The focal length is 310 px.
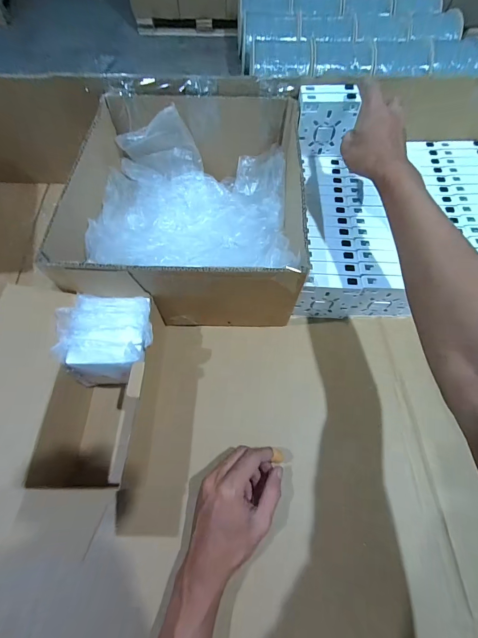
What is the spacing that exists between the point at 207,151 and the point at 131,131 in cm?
25.6

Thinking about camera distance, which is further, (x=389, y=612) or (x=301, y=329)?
(x=301, y=329)

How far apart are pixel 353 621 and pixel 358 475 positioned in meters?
0.139

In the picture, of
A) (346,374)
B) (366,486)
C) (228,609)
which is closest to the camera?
(228,609)

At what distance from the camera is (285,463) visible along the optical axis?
38.6cm

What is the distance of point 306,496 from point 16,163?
801mm

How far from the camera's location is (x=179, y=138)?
1.682ft

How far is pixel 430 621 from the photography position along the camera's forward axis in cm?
32.2

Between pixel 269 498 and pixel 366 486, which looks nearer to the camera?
pixel 269 498

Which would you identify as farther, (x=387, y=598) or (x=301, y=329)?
(x=301, y=329)

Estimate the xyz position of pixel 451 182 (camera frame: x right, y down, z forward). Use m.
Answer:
(0.349, -0.225, 0.503)

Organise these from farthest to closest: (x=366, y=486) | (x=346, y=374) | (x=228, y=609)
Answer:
(x=346, y=374) → (x=366, y=486) → (x=228, y=609)

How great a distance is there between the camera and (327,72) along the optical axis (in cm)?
176.0

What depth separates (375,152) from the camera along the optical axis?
0.357 metres

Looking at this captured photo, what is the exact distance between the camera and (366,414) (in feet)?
1.366

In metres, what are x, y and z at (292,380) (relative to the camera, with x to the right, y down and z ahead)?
(0.079, 0.090, 0.450)

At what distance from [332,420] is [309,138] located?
440mm

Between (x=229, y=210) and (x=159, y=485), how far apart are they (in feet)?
1.352

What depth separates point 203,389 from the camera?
1.416 ft

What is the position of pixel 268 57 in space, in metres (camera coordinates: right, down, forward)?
(0.168, -1.502, 1.752)

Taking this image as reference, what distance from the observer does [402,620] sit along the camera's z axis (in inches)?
12.51

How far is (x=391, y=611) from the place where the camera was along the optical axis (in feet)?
1.050

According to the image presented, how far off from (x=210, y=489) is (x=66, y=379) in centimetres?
22.0
